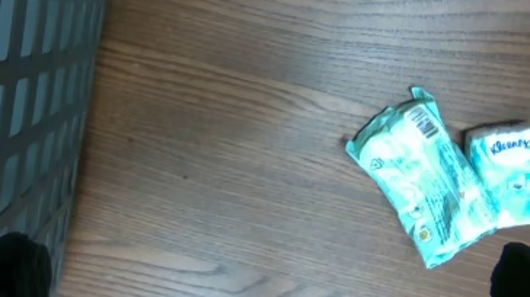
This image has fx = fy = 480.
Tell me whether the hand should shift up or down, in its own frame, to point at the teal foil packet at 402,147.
down

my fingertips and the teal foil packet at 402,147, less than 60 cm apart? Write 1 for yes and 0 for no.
1

